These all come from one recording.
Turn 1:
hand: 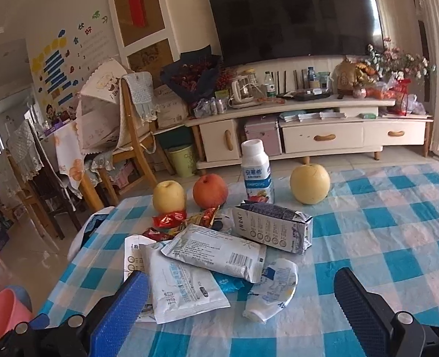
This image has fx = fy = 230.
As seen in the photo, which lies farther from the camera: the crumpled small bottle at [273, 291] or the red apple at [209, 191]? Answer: The red apple
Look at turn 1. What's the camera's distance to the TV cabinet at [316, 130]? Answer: 135.6 cm
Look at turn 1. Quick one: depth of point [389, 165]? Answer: 124.8 cm
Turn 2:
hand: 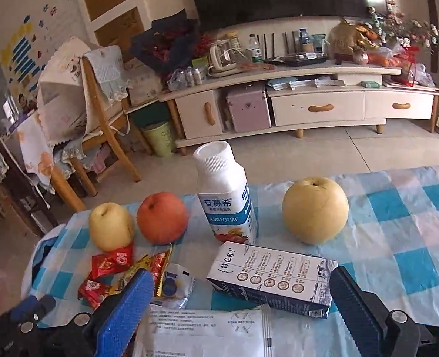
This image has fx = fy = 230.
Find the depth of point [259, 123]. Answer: 126.5 cm
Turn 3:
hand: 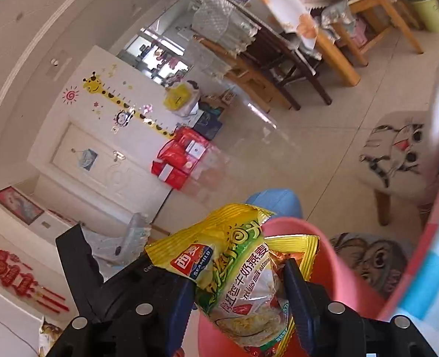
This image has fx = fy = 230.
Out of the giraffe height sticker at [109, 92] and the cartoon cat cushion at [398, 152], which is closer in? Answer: The cartoon cat cushion
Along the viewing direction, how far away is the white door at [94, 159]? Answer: 295.8 cm
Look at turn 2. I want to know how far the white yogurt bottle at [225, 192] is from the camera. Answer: 22.5 cm
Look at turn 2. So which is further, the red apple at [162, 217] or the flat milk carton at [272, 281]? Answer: The red apple
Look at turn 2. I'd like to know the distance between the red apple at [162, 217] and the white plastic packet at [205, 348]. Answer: 17.7 cm
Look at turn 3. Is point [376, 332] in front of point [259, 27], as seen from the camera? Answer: Yes
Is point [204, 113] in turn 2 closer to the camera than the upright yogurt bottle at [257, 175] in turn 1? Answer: No
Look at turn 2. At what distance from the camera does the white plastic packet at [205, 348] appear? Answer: 16.5 cm
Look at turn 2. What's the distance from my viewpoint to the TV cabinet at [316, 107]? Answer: 115.5 cm
